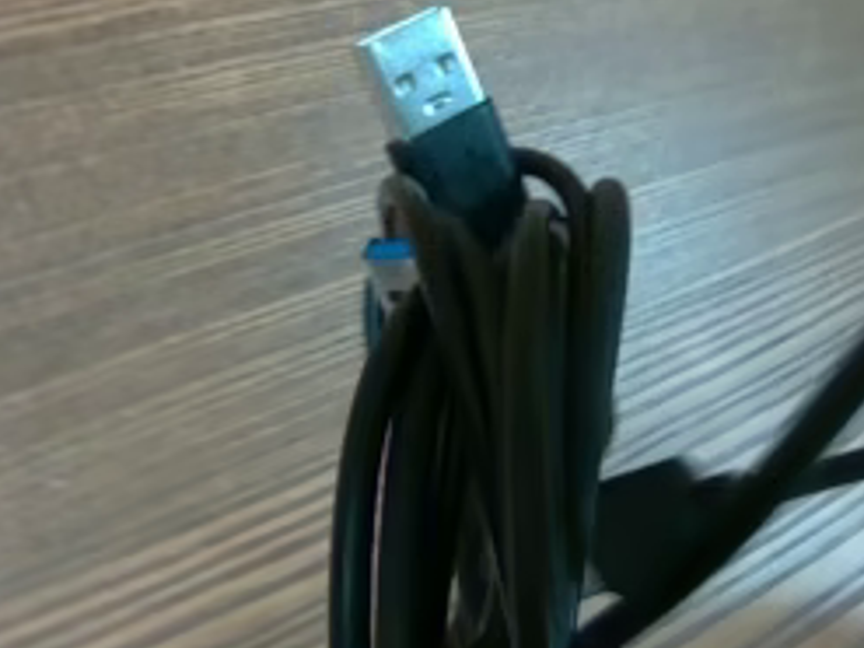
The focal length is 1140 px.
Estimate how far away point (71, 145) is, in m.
0.274
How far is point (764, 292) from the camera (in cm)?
39.2
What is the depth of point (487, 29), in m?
0.344
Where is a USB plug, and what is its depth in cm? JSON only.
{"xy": [445, 127], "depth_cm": 12.4}
